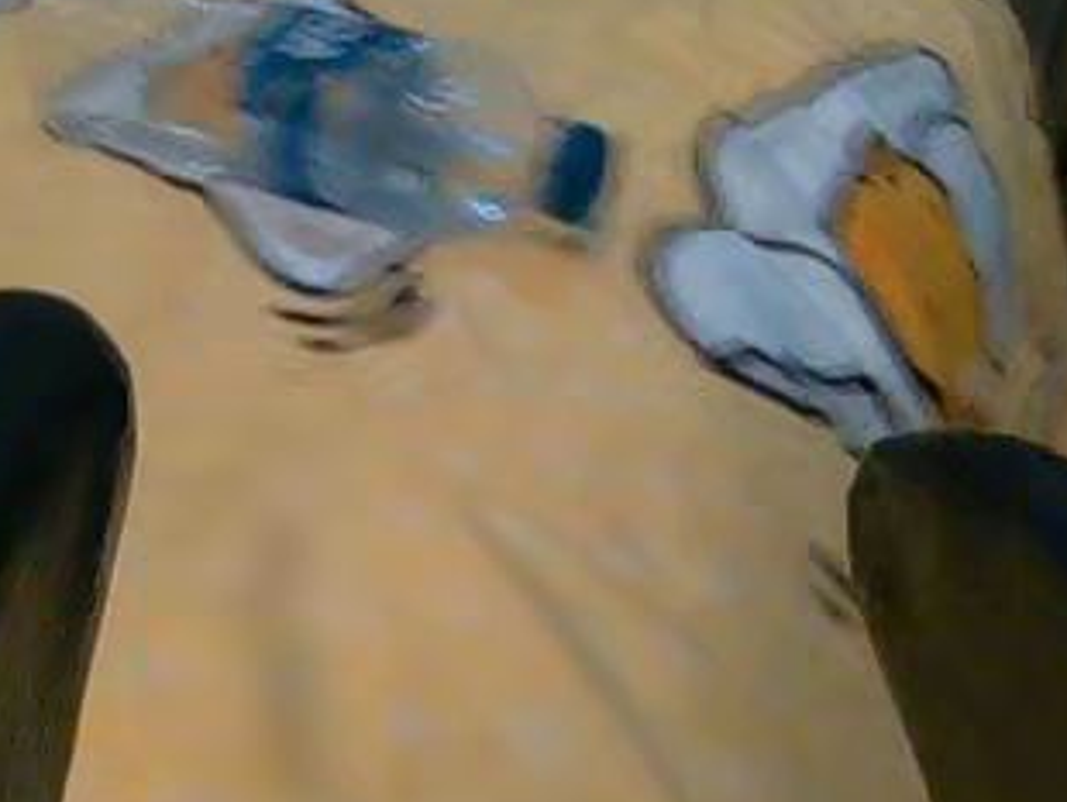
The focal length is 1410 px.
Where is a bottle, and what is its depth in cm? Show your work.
Pixel: (404, 132)
Opposite edges: (247, 82), (601, 196)
Span in pixels = sqrt((601 - 247)^2 + (196 - 82)^2) = 372 px
Physical span: about 11.3 cm
Depth = focal length * physical span / span in pixels = 1410 * 11.3 / 372 = 42.8 cm
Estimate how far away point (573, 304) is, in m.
0.391
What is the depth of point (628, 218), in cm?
44.0
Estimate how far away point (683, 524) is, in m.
0.332
